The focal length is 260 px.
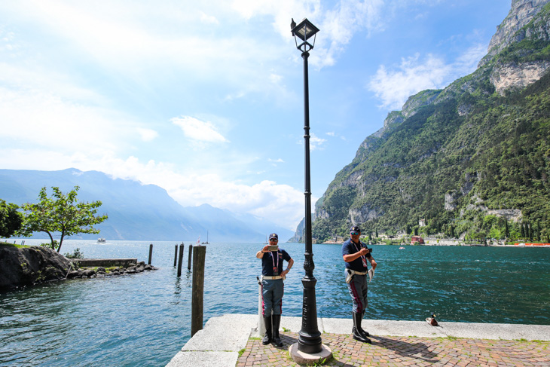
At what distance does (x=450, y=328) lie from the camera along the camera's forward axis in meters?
6.55

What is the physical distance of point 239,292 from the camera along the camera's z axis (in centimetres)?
1873

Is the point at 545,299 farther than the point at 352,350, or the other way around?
the point at 545,299

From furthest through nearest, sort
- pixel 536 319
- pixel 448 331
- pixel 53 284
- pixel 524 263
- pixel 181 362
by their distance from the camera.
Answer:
pixel 524 263 > pixel 53 284 > pixel 536 319 > pixel 448 331 > pixel 181 362

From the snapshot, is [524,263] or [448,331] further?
[524,263]

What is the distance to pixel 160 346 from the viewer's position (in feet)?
29.4

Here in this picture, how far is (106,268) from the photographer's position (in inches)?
1080

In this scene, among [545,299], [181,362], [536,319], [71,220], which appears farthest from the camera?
[71,220]

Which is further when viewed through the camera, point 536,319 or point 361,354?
point 536,319

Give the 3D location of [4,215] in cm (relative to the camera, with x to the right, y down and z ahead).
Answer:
(-1854, 222, 1791)

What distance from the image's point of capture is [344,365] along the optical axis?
176 inches

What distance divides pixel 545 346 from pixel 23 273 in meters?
27.1

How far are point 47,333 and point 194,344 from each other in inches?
325

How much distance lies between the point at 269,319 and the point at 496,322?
12.3m

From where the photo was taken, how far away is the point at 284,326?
674 cm

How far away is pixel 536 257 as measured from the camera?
5231 centimetres

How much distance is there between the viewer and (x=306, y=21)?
576cm

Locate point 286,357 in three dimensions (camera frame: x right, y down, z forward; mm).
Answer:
(217, 3236, 4852)

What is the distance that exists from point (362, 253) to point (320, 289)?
16284 millimetres

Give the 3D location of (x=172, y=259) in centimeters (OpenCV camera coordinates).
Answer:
(-2075, 1536, 5266)

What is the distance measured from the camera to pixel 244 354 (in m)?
5.05

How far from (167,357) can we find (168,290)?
12784 millimetres

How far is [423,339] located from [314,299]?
290 cm
